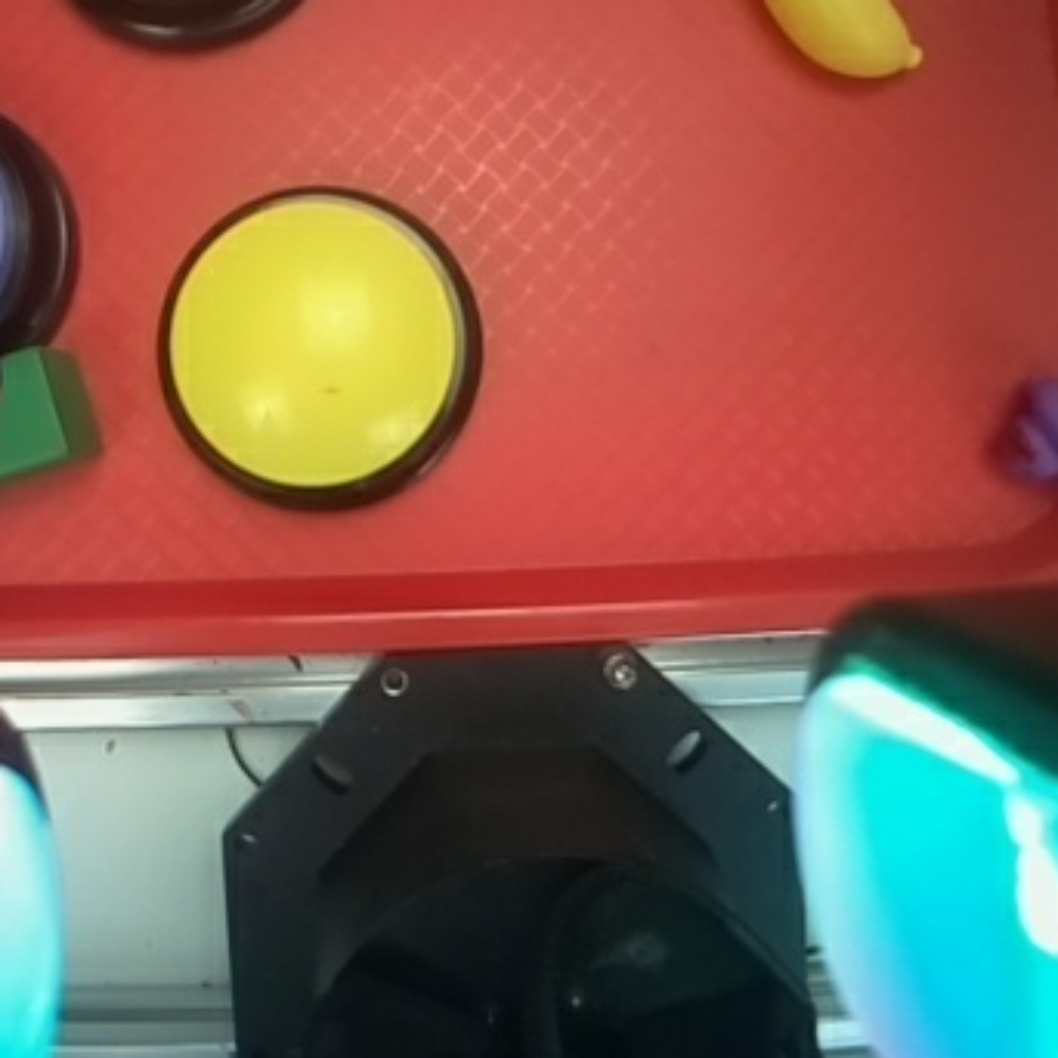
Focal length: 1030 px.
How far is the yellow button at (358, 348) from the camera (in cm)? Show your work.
Real span ≈ 7.7 cm
Edges: (162, 348), (474, 348)
Apparent span = 474 − 162 = 312 px
Distance from the camera = focal length × real span / apparent span = 1030 × 7.7 / 312 = 25.4 cm
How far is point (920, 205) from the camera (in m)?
0.291
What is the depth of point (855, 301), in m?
0.289
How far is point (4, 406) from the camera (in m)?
0.251
